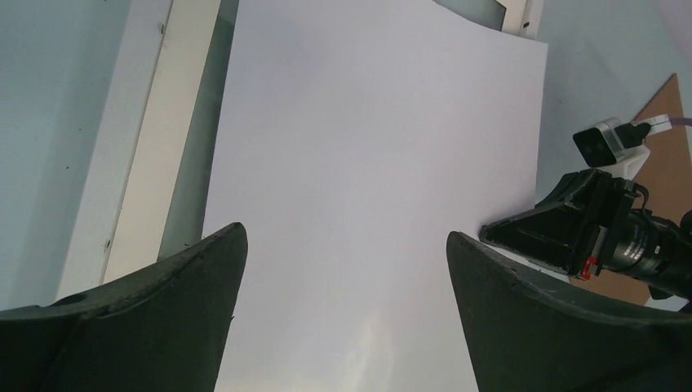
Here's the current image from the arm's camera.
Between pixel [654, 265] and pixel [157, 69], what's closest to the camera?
Pixel [157, 69].

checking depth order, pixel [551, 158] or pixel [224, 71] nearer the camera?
Pixel [224, 71].

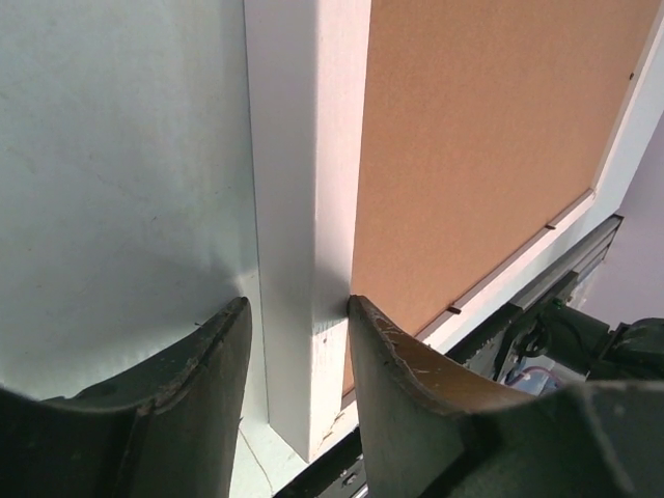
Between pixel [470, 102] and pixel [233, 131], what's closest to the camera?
Pixel [233, 131].

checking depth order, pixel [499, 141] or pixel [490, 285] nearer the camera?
Pixel [499, 141].

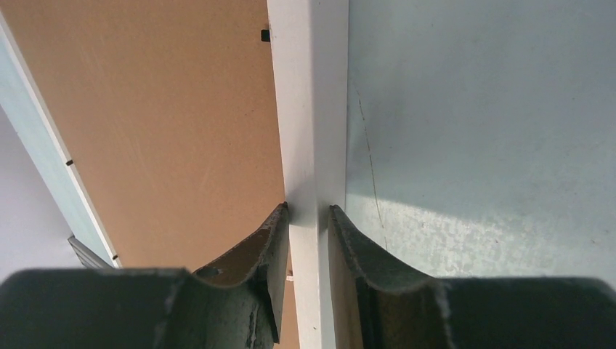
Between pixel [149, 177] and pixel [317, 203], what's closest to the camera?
Pixel [317, 203].

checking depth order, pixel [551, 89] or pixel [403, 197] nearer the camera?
Pixel [551, 89].

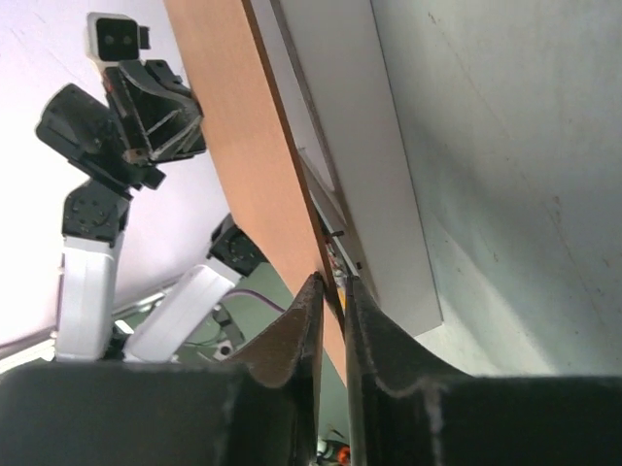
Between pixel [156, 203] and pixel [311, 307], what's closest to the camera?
Pixel [311, 307].

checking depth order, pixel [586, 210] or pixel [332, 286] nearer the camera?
Pixel [586, 210].

